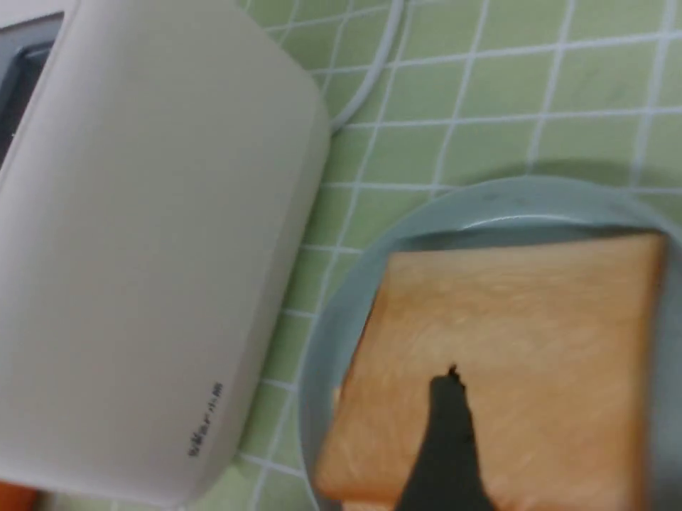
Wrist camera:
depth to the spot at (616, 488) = 0.20 m.
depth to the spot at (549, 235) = 0.28 m.
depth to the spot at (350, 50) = 0.40 m.
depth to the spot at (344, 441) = 0.26 m.
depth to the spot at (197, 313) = 0.29 m.
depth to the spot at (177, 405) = 0.29 m.
